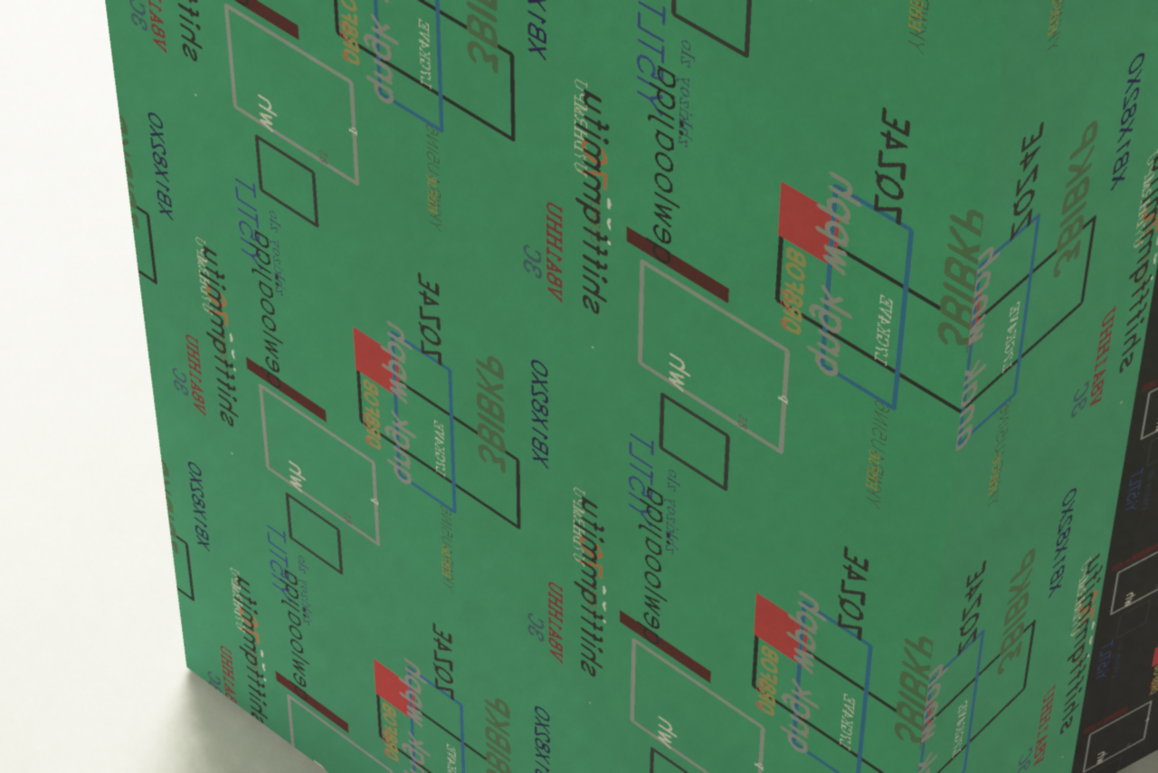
Input: Depth check: which is nearer the camera, the spot at [58, 558] or the spot at [521, 446]?
Output: the spot at [521, 446]
Input: Note to self: check how much farther the spot at [369, 768] is from the camera than the spot at [150, 3]. (in inches)
Output: 4.5 inches
Input: At what distance from the camera does the spot at [1142, 391] appear? (in inches)
Output: 26.1 inches
Input: What distance separates the spot at [551, 647] from the camera? (in inches)
Output: 26.0 inches
Input: Give me the range from the camera to the spot at [355, 481]. (in inches)
Output: 26.7 inches
Input: Determine the distance from the spot at [58, 558] to the spot at [551, 647]. (in inches)
Output: 7.1 inches
